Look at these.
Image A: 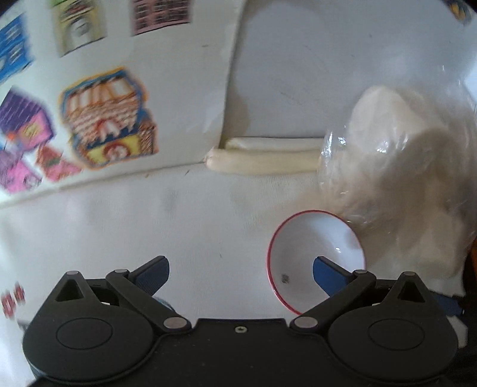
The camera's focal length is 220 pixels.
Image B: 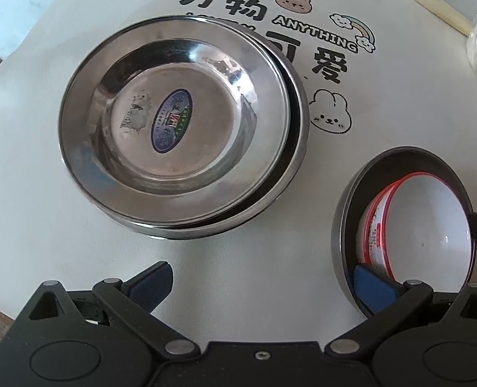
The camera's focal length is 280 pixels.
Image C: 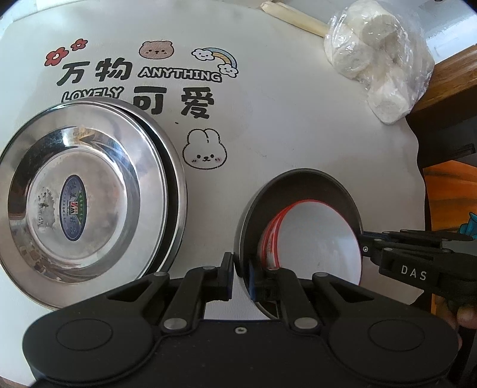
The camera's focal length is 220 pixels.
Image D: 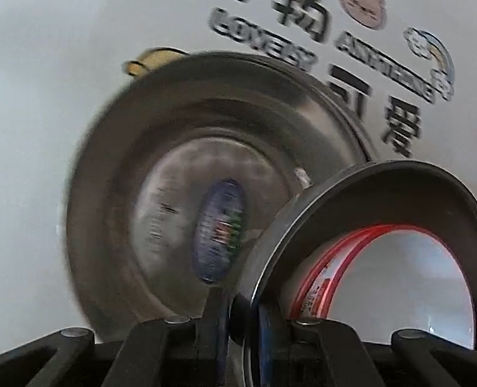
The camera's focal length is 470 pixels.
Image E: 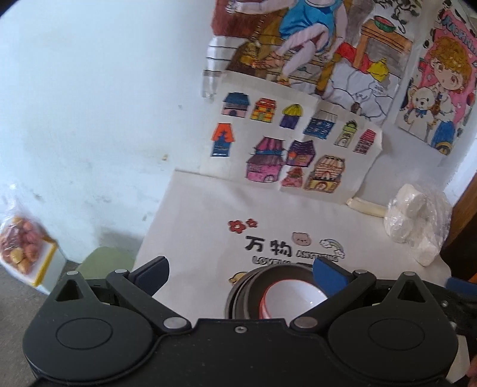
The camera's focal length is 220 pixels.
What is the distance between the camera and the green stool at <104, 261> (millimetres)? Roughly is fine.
It's about 547 millimetres away.
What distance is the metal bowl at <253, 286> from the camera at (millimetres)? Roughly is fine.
Roughly 261 millimetres.
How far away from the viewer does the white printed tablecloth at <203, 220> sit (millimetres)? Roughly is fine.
401 millimetres, roughly.
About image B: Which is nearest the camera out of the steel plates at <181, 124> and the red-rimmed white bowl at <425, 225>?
Should be the red-rimmed white bowl.
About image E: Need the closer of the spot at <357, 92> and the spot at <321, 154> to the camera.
Looks like the spot at <357, 92>.
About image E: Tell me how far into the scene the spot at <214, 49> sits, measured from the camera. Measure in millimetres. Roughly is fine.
Maybe 306 millimetres.
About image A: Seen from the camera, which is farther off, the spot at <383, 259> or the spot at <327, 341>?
The spot at <383, 259> is further away.
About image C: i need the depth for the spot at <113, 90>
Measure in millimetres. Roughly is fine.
It's roughly 169 millimetres from the lens.
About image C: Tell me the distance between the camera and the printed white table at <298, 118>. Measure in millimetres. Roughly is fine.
I'd say 242 millimetres.
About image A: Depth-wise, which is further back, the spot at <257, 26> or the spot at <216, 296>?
The spot at <216, 296> sits farther back.
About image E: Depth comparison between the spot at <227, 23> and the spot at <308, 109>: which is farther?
It would be the spot at <308, 109>.
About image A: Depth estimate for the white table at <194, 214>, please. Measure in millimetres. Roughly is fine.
Around 202 millimetres.
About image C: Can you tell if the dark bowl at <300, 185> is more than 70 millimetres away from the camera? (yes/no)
Yes
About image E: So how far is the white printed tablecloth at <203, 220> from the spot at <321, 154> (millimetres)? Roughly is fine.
approx 283 millimetres
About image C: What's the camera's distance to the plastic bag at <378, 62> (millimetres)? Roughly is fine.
The depth is 244 millimetres.
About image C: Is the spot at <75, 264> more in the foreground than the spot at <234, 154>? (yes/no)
Yes
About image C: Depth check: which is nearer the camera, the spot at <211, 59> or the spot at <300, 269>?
The closer one is the spot at <300, 269>.
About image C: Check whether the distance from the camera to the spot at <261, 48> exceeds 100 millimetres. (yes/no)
Yes
